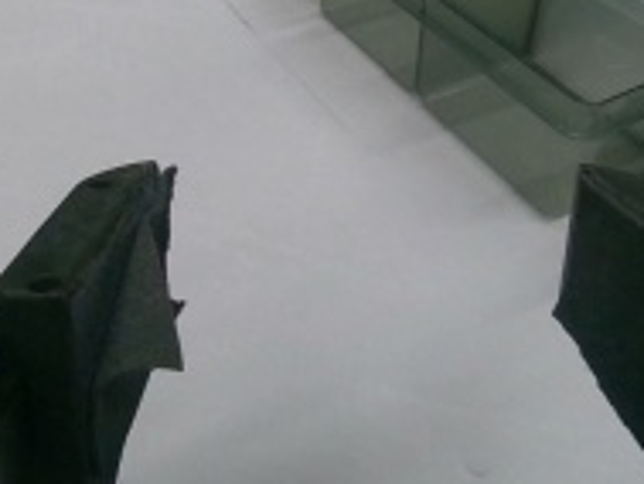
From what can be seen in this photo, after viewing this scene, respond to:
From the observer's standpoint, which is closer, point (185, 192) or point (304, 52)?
point (185, 192)

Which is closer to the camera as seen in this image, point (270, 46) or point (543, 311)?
point (543, 311)

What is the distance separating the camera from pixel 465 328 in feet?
0.590

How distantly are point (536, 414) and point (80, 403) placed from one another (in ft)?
0.387

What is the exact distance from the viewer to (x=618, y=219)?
0.286 feet

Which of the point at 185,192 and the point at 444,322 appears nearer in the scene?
the point at 444,322

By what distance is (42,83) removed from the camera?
0.243 meters

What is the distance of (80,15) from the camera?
0.888 feet

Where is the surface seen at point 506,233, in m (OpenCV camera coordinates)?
(0.049, -0.003, 0.201)

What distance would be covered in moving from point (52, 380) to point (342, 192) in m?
0.145

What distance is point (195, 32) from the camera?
0.263 meters

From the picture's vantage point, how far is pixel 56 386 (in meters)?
0.072

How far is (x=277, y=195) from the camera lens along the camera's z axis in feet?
0.684

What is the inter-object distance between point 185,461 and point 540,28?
0.172 m

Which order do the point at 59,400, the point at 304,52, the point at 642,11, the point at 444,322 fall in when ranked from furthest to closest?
1. the point at 304,52
2. the point at 642,11
3. the point at 444,322
4. the point at 59,400

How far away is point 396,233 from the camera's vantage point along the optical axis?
0.200 meters

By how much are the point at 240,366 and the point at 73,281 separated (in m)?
0.104

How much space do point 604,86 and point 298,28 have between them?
108 millimetres

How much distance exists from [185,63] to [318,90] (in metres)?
0.048

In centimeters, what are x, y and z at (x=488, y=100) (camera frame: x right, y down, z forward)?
(4.6, -3.9, 20.3)

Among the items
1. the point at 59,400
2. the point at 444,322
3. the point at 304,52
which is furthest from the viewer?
the point at 304,52

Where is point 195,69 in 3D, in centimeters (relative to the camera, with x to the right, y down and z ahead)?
(-4.3, -5.9, 24.8)

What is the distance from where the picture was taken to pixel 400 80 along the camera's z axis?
0.239m
